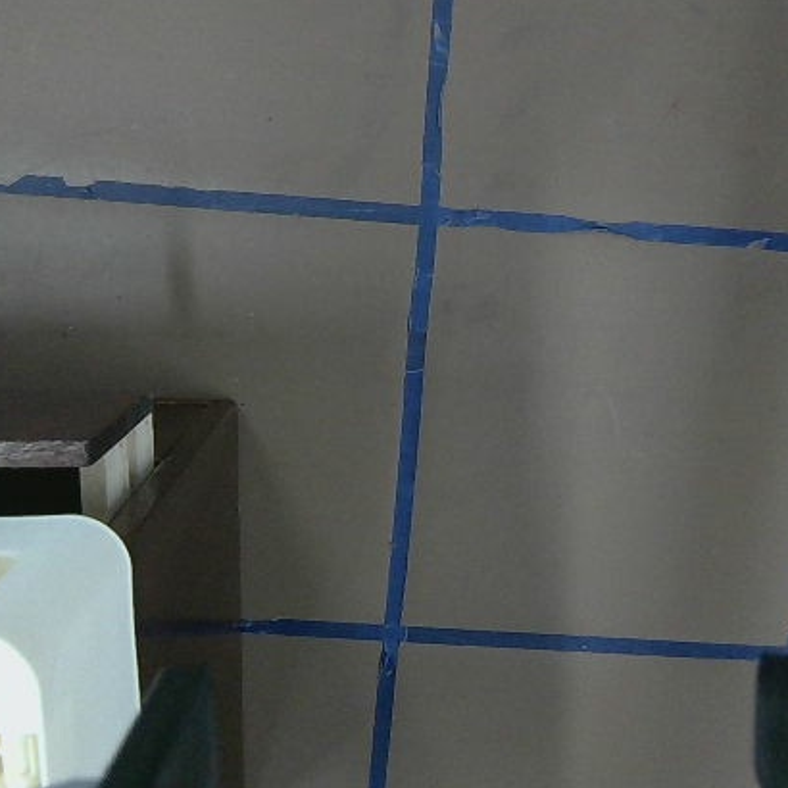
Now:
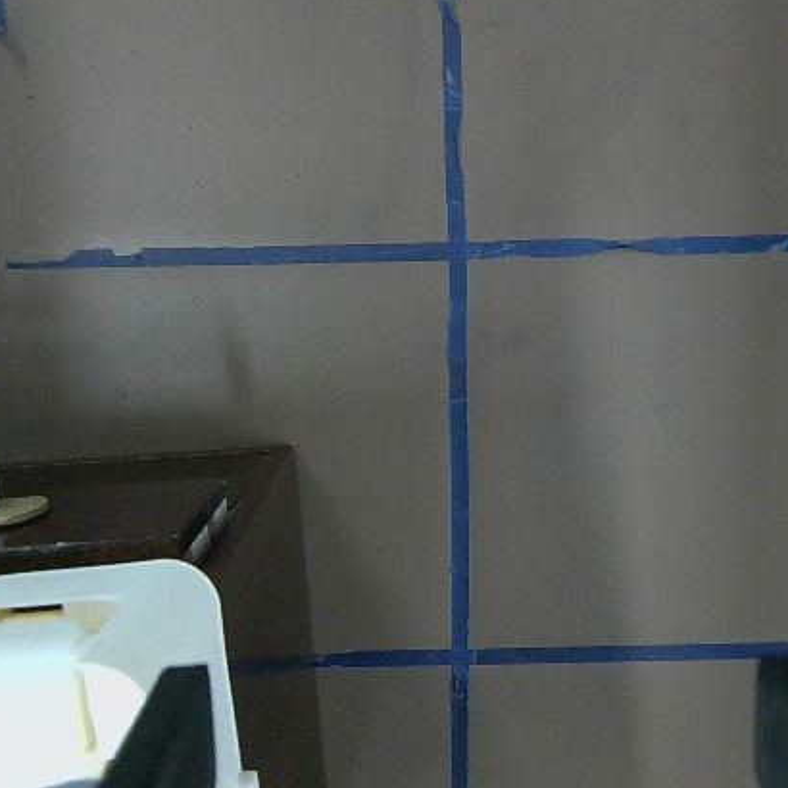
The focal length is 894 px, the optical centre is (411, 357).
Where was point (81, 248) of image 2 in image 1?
[30, 174]
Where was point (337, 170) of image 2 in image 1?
[309, 117]
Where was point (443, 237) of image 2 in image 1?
[415, 199]
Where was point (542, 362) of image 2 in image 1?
[505, 339]
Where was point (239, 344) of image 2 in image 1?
[189, 292]
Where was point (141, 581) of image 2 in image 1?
[46, 538]
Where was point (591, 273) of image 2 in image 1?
[563, 253]
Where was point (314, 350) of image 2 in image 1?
[268, 305]
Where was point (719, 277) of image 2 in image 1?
[694, 269]
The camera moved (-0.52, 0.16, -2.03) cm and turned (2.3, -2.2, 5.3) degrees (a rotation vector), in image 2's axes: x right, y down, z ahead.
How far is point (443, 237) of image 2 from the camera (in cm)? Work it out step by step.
Same point in image 1: (415, 199)
Lens distortion: small
Without the rotation = (415, 199) rotated by (-2.3, 2.2, -5.3) degrees = (436, 234)
Parallax in x = 436 − 443 = -7 px, too small to triangulate
Depth ≈ 49.4 cm
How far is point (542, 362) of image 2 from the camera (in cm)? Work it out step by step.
Same point in image 1: (505, 339)
Lens distortion: small
Without the rotation = (505, 339) rotated by (-2.3, 2.2, -5.3) degrees = (539, 365)
Parallax in x = 539 − 542 = -3 px, too small to triangulate
Depth ≈ 50.4 cm
